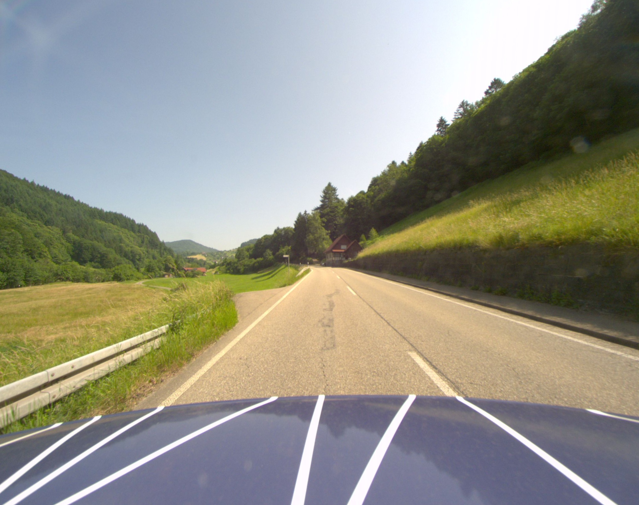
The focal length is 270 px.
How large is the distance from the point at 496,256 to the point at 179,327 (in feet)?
37.4

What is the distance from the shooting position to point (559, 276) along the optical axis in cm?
773

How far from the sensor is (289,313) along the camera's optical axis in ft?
28.3

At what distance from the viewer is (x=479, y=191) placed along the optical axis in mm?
62445

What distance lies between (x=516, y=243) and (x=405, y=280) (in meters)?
9.84

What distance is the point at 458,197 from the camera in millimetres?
71707

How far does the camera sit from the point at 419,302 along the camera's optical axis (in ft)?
33.0

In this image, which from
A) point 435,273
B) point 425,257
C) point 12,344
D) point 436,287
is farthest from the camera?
point 12,344

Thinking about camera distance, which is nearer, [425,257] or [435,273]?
[435,273]

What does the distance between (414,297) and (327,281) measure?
32.8ft

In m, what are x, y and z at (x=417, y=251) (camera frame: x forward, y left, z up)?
(20.20, -7.43, 0.04)

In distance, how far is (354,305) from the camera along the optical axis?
9893 mm

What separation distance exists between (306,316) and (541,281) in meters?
7.39

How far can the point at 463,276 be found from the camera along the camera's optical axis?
12978mm

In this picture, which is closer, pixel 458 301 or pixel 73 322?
pixel 458 301

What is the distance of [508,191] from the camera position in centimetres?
2929

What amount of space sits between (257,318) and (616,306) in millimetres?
9024

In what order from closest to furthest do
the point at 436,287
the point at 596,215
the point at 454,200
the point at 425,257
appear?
the point at 596,215
the point at 436,287
the point at 425,257
the point at 454,200

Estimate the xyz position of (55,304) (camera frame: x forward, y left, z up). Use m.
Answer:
(54.69, 53.44, -10.71)

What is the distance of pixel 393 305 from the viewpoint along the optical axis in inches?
375

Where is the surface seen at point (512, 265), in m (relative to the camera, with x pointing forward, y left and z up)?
(9.70, -7.07, -0.50)

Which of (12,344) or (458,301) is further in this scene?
(12,344)

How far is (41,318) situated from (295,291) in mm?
50995
